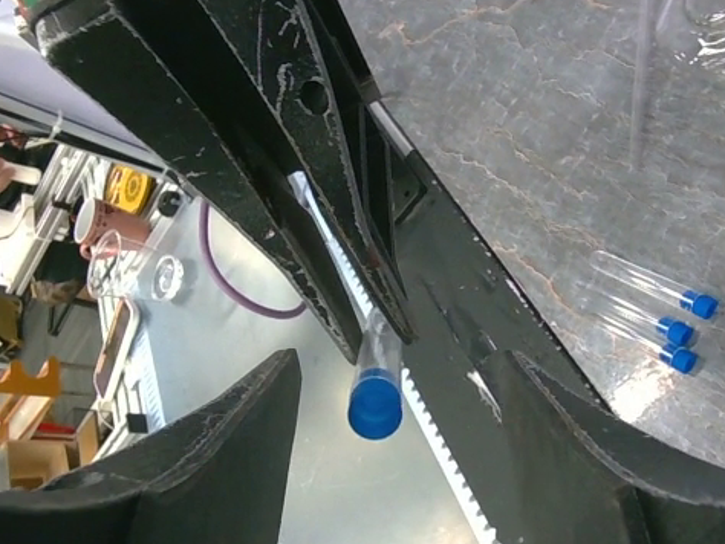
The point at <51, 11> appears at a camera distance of 13.8 centimeters.
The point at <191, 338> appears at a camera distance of 76.7 centimeters.
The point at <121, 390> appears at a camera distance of 87.4 centimeters.
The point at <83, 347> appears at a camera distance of 311.4 centimeters.
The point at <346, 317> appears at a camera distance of 18.4 centimeters.
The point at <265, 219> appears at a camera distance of 17.1 centimeters.
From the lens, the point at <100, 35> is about 13.7 centimeters away.
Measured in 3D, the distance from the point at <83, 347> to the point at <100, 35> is 329.8 centimeters.
